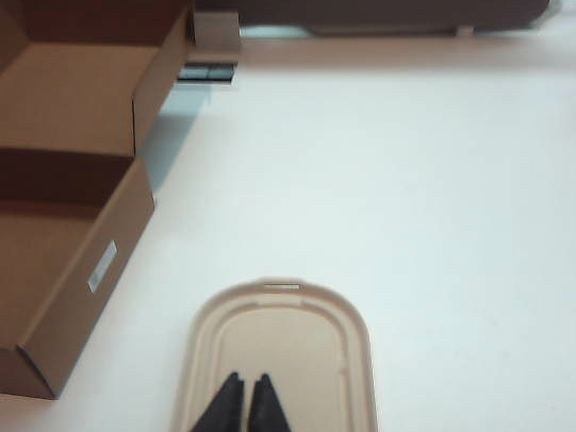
(1) Depth estimate for the flat off-white lid at pixel x=280, y=371, please. Answer in meters. Digits only.
Solution: 0.326
(2) Along the viewing direction, how far away is the spot at x=132, y=237, in meters? Digits only.
Solution: 0.408
(3) How distant is the flat off-white lid at pixel x=280, y=371 from the spot at x=547, y=262, in meters? Digits only.
Solution: 0.232
(4) Quick sanity check: the spot at x=564, y=404 more than 0.5 metres out from the camera?
Solution: No
(5) dist the spot at x=209, y=374 to the spot at x=164, y=132, in meters? Digits only.
Solution: 0.307
